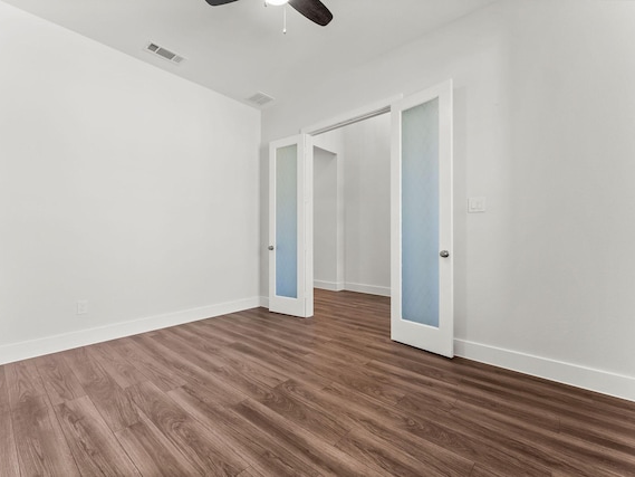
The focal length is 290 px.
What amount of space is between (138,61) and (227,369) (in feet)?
11.1

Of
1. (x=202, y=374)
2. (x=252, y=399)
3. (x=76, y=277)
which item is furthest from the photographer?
(x=76, y=277)

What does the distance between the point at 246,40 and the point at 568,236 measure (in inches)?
131

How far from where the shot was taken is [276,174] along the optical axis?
4.19 metres

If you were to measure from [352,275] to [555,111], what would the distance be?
13.5 ft

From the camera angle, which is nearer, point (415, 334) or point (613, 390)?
point (613, 390)

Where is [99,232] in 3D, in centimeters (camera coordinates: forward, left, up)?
(293, 224, 6)

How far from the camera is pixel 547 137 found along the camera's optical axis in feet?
7.54

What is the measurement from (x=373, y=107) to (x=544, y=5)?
149 centimetres

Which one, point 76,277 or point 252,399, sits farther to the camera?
point 76,277

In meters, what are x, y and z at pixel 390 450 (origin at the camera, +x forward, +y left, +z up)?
(1.44, -0.35, -1.02)

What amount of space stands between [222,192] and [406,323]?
289 cm

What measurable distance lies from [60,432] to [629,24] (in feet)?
13.8

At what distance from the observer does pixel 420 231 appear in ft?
9.42

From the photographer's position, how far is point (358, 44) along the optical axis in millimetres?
3052

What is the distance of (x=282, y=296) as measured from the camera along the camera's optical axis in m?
4.10

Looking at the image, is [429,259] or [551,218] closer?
[551,218]

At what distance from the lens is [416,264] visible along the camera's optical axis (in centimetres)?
290

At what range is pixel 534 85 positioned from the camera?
92.6 inches

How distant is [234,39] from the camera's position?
9.68ft

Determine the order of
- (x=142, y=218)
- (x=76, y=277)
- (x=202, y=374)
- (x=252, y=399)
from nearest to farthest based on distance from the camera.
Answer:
(x=252, y=399)
(x=202, y=374)
(x=76, y=277)
(x=142, y=218)

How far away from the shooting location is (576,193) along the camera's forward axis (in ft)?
7.18

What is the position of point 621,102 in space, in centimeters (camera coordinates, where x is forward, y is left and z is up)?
(203, -198, 89)
